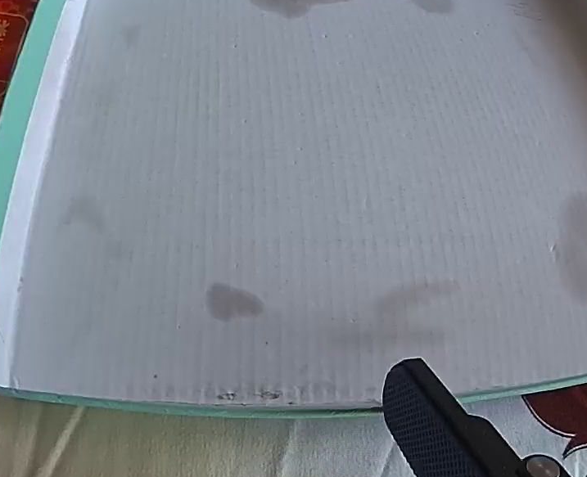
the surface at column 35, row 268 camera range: 16.2 cm
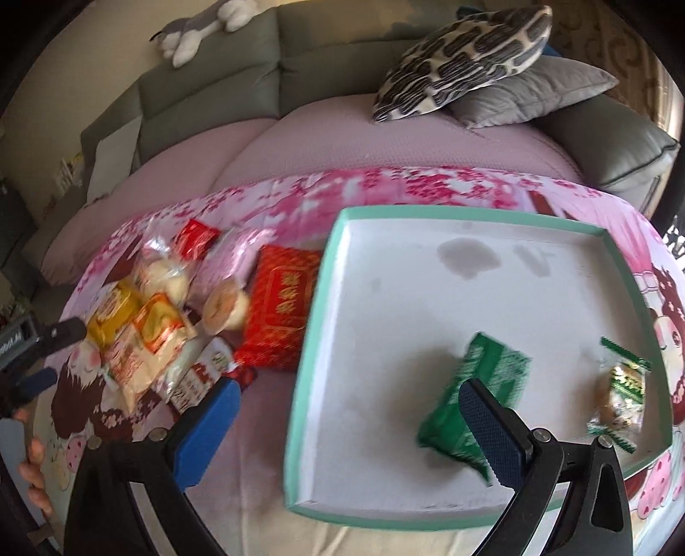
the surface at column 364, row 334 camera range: 18.7 cm
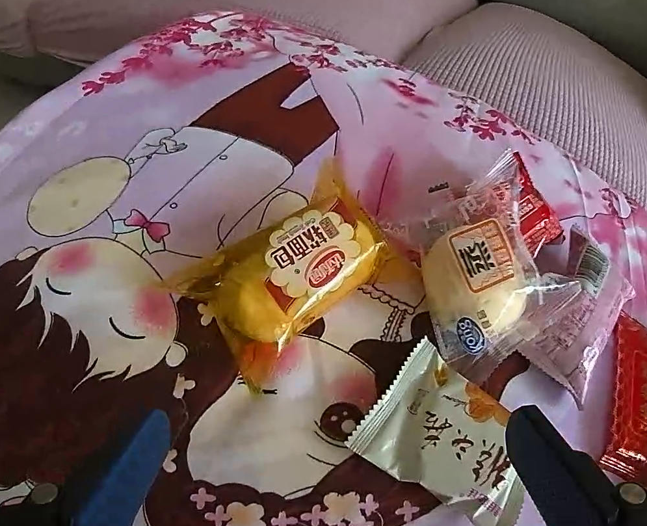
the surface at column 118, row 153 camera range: 22.3 cm
